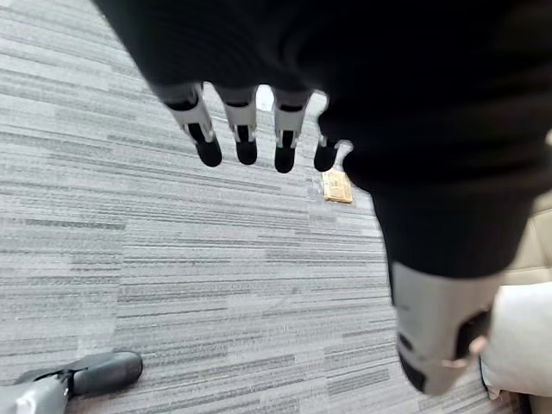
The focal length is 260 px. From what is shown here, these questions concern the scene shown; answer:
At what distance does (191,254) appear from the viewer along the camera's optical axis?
1.945ft

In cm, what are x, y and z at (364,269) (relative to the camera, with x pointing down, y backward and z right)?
(16.9, -81.0, 25.4)

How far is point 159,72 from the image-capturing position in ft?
0.25

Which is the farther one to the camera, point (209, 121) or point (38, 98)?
point (38, 98)

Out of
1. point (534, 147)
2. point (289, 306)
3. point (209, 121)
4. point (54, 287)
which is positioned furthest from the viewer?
point (289, 306)

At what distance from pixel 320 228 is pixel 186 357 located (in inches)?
18.32

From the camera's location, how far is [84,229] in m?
0.52

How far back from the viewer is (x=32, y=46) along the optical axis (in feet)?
1.88

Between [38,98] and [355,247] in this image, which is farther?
[355,247]

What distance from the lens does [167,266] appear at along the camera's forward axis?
56.8 cm

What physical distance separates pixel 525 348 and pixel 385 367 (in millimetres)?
512

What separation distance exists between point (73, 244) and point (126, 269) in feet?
0.35

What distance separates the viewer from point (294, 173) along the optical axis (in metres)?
0.79

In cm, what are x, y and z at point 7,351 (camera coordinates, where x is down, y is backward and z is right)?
(22.9, -42.9, -46.4)

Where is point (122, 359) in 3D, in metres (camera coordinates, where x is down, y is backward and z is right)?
(0.264, -0.478, -0.295)

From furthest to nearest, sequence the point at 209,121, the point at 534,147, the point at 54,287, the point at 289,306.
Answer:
the point at 289,306 > the point at 54,287 > the point at 209,121 > the point at 534,147

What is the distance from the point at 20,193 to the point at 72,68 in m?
0.31

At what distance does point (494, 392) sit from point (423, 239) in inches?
49.28

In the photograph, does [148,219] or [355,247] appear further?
[355,247]

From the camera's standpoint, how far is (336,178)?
871 mm

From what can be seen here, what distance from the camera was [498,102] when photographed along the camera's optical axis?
0.04 m

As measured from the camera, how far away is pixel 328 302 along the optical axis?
0.72m

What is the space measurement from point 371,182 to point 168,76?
0.224 ft
